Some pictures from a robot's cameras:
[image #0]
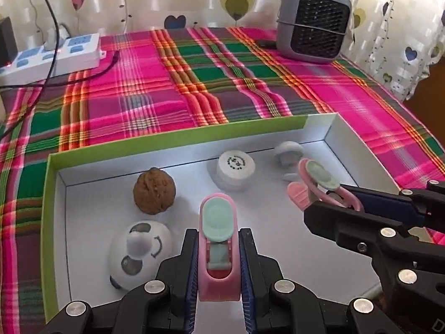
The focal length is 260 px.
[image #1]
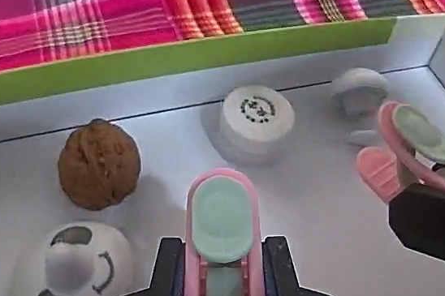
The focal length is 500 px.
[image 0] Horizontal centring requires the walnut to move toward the right.
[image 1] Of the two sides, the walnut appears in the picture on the left.
